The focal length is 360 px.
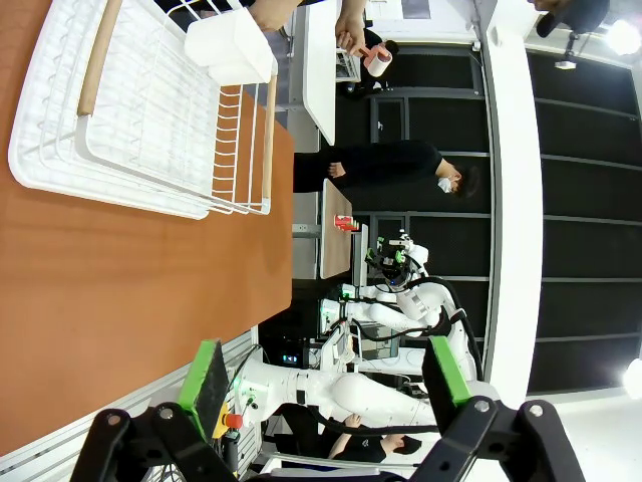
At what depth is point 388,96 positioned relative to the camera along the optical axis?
15.754 ft

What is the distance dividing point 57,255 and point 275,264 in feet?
2.546

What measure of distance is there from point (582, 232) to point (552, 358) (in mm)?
1730

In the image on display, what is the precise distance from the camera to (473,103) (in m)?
4.483

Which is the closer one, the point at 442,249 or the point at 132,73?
the point at 132,73

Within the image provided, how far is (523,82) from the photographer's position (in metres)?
4.037

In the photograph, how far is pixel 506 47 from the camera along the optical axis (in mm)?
4031

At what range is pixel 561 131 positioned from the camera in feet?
13.169

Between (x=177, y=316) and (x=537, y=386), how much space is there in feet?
16.479

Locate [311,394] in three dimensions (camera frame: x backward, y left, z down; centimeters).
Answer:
(-99.2, 2.4, 42.5)

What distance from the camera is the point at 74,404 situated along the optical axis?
0.338m

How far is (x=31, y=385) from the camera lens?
0.278 meters

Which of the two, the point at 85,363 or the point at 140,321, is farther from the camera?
the point at 140,321

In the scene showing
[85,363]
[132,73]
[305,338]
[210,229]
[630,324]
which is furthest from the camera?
[630,324]

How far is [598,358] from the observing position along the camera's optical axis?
3.824 m

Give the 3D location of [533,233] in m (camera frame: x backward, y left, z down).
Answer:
(-4.045, -2.685, -0.167)

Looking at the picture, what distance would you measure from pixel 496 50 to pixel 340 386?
16.190 ft

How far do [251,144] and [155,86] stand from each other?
15.25 inches

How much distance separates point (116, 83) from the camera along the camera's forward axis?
404mm

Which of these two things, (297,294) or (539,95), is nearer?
(297,294)

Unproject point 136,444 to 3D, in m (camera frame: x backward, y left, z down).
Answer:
(-0.088, 0.055, 0.059)

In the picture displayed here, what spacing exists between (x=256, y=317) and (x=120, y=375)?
1.689ft

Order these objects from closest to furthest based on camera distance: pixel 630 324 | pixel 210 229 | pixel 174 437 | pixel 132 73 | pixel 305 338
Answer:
pixel 174 437 < pixel 132 73 < pixel 210 229 < pixel 305 338 < pixel 630 324
